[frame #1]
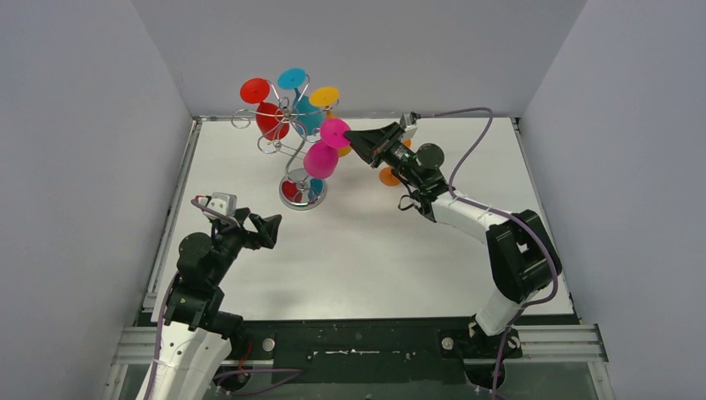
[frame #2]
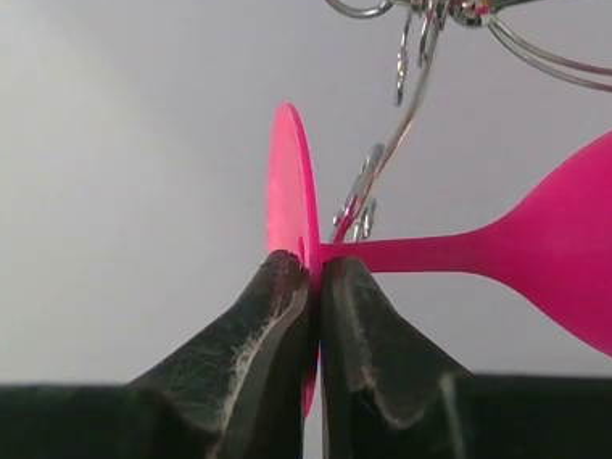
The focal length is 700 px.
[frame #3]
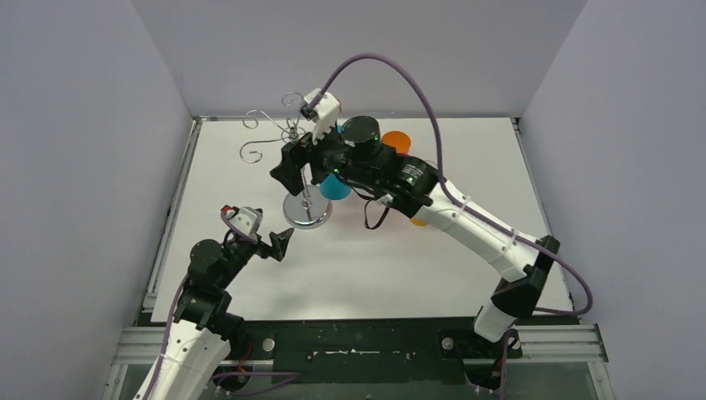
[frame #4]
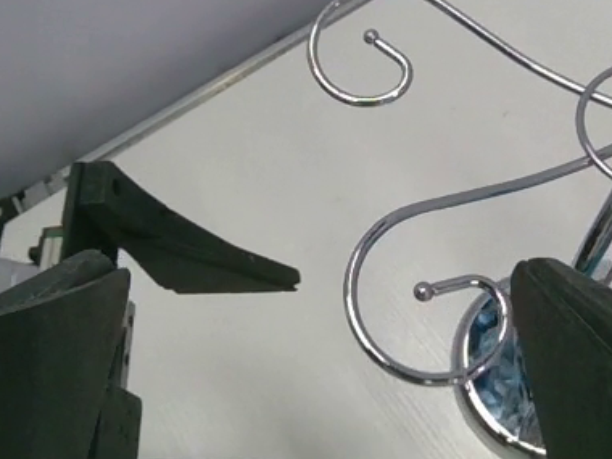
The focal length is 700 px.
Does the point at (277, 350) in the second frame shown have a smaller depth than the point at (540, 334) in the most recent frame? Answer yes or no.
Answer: Yes.
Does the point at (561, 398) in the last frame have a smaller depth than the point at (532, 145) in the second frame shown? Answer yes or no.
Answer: Yes.
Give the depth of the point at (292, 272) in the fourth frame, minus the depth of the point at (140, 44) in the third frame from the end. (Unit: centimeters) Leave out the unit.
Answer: -36.7
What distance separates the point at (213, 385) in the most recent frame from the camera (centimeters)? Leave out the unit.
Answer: 55.5
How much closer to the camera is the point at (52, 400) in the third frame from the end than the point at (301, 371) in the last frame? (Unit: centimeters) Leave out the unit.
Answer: 51.1
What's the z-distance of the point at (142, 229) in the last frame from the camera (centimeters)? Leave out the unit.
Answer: 30.5
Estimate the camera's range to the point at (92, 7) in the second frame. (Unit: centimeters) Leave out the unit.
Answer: 72.6
